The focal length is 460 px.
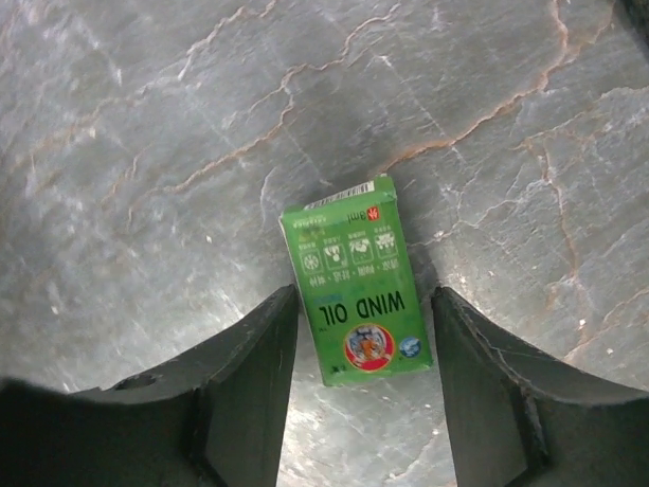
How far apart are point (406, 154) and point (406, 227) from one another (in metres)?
0.024

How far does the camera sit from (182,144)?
0.155 meters

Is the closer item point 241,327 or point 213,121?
point 241,327

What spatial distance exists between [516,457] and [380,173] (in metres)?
0.103

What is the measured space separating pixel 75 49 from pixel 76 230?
58 mm

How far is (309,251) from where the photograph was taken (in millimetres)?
136

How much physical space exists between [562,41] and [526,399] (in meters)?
0.130

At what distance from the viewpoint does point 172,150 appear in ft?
0.510

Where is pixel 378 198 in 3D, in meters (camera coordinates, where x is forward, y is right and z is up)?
(0.132, 0.016, 0.013)

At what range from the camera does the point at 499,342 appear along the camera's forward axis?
93mm

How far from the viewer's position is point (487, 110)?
0.146m

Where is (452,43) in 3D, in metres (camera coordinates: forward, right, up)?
(0.145, 0.042, 0.065)

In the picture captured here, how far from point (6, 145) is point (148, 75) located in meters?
0.052

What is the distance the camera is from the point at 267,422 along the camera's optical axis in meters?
0.105

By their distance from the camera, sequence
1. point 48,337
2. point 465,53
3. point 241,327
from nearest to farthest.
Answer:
point 241,327
point 465,53
point 48,337

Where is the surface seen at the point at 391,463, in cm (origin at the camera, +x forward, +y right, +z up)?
(16.1, 2.4, -7.8)

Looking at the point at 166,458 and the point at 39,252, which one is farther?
the point at 39,252

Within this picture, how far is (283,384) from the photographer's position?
0.404 feet

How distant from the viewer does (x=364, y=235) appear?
0.438ft

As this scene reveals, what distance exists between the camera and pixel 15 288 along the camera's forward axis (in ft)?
0.538

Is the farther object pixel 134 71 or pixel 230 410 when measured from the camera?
pixel 134 71

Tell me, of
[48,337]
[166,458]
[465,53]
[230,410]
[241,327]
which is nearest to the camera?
[166,458]

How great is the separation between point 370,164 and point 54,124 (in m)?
0.104
